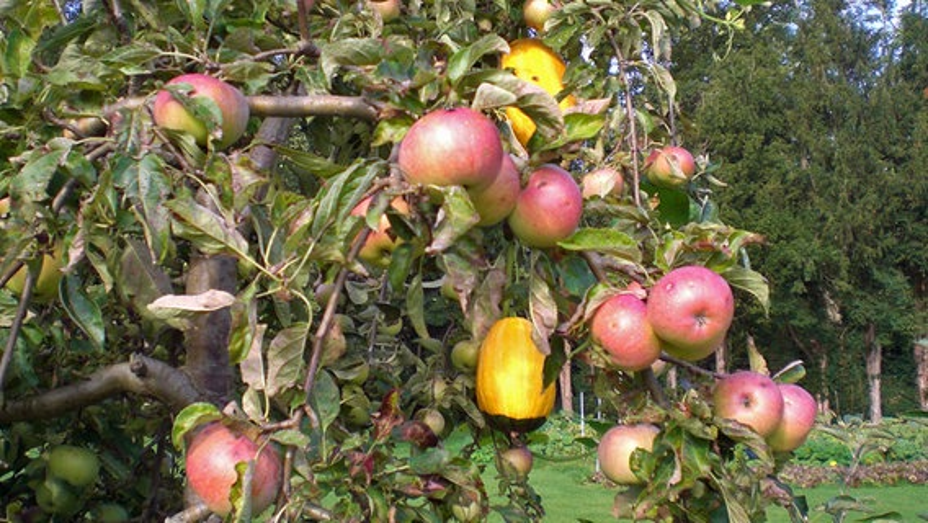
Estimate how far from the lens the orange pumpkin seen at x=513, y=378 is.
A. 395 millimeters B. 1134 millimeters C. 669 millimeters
B.

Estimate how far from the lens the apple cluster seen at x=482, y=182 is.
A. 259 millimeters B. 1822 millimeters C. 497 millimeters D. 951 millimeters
D.

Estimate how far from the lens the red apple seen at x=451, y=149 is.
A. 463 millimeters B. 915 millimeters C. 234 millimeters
B.

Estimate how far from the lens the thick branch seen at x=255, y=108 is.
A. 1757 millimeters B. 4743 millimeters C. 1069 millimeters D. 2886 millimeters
C.

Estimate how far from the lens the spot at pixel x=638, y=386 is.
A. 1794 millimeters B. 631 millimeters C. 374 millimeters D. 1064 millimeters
D.

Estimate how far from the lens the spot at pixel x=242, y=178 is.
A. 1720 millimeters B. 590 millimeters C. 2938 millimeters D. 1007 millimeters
D.

